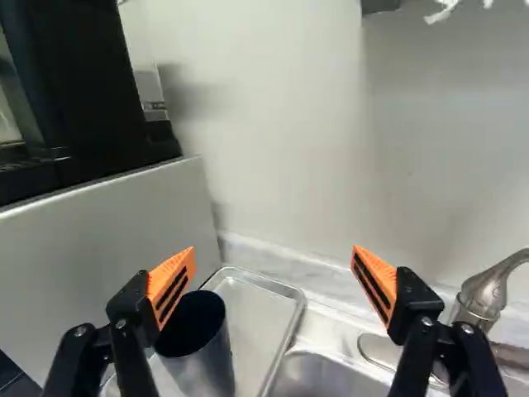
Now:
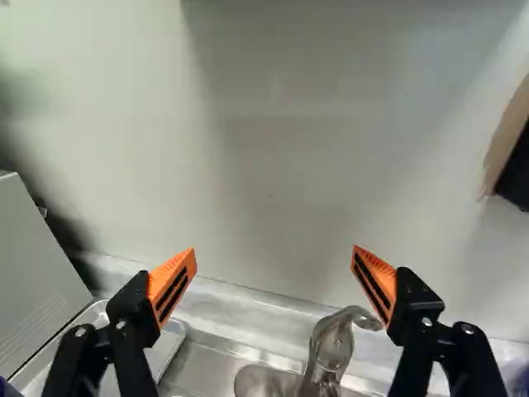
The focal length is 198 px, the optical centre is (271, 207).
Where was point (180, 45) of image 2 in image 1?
[353, 56]
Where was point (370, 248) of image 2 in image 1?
[507, 222]
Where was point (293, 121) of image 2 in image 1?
[445, 107]
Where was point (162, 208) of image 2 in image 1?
[297, 188]
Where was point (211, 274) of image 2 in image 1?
[324, 250]
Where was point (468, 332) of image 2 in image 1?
on the gripper
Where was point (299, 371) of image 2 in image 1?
hidden
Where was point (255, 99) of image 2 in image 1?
[412, 91]
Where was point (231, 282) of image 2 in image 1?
[345, 258]
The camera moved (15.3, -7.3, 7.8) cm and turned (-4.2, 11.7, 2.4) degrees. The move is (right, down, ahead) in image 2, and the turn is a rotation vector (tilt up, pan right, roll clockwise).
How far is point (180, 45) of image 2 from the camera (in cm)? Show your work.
In image 1: (353, 56)
Lens distortion: small
With the camera's turn undone = (353, 56) rotated by (4.2, -11.7, -2.4) degrees = (306, 39)
Shift in x = 306 - 180 = 126 px
Pixels from centre = 306 - 271 = 35 px
Depth = (focal length * move right - pixels from centre * move ahead) / shift = (198 * 15.3 - 35 * 7.8) / 126 = (3029.4 - 273) / 126 = 2756.4 / 126 = 21.9 cm
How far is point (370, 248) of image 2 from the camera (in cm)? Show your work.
In image 1: (507, 222)
Lens distortion: too large to triangulate
Depth: about 27.9 cm
